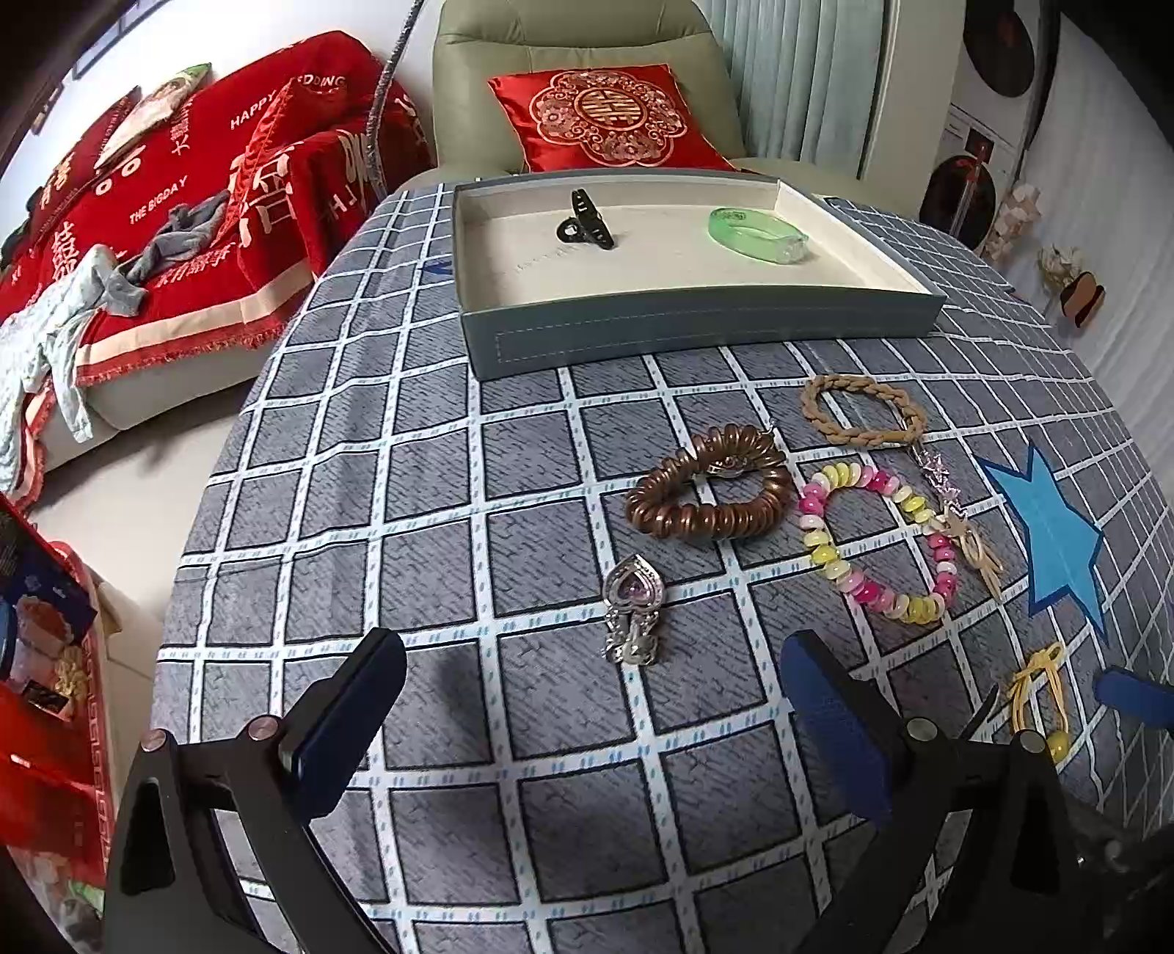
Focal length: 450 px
### Can you estimate how far the tray at (536, 282) is from the black clip at (585, 227)?
a: 107 mm b: 60 mm c: 190 mm
b

### Looking at this photo, what's the depth of the tray?
a: 58 mm b: 231 mm c: 29 mm d: 116 mm
b

### I need the width of the silver brooch at (633, 588). [millimetres]
15 mm

